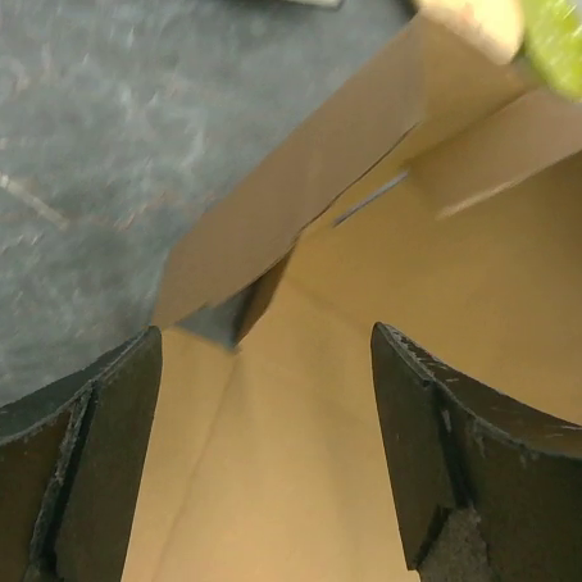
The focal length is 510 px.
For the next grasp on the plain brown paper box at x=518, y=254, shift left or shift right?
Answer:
From what I can see, right.
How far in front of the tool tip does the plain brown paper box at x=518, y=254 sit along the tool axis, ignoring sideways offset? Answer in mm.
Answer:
Approximately 87 mm.
